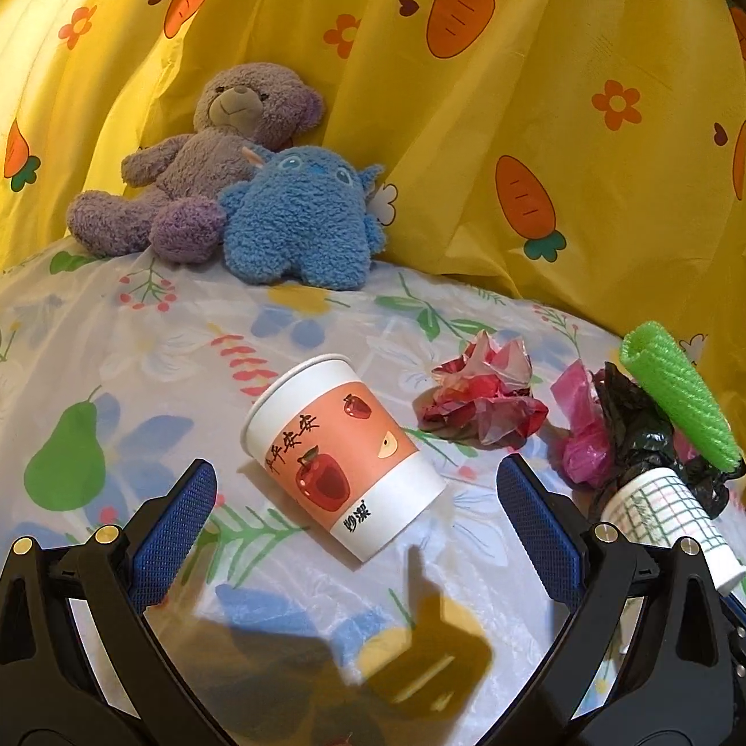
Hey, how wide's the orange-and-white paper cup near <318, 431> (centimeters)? 6 centimeters
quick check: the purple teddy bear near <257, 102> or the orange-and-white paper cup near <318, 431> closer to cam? the orange-and-white paper cup
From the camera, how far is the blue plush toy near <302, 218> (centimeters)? 34 centimeters
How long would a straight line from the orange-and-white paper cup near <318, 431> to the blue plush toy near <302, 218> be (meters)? 0.27 meters
